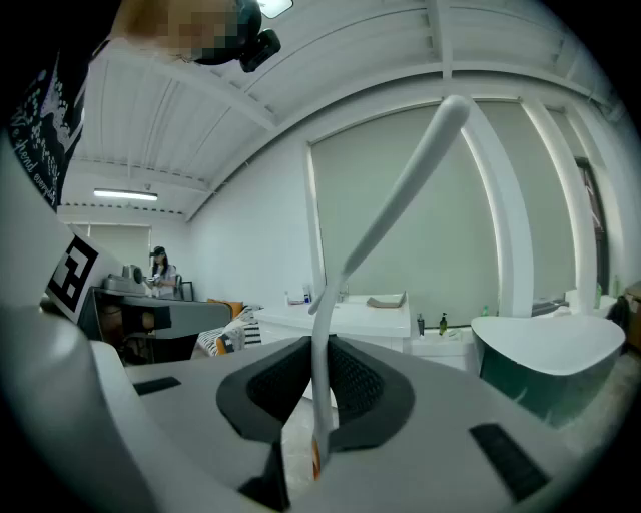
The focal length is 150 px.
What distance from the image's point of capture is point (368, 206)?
128.4cm

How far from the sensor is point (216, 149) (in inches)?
67.22

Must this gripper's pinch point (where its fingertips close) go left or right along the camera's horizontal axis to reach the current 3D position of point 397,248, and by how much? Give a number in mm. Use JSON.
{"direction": "right", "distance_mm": 635}

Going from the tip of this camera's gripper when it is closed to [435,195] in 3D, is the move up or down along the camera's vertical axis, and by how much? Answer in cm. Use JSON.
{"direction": "up", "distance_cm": 55.7}

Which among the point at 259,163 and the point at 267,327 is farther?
the point at 259,163

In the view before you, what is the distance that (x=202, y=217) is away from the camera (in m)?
2.76

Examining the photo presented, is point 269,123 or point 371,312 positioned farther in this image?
point 269,123

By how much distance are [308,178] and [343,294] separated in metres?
1.21

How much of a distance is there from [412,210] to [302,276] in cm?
112.3

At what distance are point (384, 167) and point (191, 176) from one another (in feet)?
10.43

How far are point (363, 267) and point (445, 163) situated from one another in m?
1.16

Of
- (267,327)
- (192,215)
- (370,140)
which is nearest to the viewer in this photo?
(267,327)

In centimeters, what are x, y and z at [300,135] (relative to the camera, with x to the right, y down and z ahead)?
(-23.2, -142.2, 146.5)

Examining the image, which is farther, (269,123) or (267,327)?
(269,123)

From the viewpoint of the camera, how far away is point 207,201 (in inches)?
104.63

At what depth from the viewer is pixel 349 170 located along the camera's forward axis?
1.36m

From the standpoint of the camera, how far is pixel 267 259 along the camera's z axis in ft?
5.50

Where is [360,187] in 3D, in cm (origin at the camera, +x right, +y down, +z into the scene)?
(36.4, -65.9, 131.4)

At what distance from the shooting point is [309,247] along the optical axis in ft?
4.58

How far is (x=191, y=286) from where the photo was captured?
3088 mm

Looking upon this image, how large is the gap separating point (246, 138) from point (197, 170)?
120.2 cm

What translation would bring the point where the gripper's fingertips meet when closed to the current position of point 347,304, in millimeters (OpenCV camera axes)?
(197, 282, 966)

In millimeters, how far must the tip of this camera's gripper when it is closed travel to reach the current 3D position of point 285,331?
950

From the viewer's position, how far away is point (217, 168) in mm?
2105

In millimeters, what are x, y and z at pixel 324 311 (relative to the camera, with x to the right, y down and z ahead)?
(2, 37, 104)

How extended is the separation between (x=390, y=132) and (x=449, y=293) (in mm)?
1531

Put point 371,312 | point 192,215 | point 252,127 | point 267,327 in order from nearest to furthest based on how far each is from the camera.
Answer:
point 371,312
point 267,327
point 252,127
point 192,215
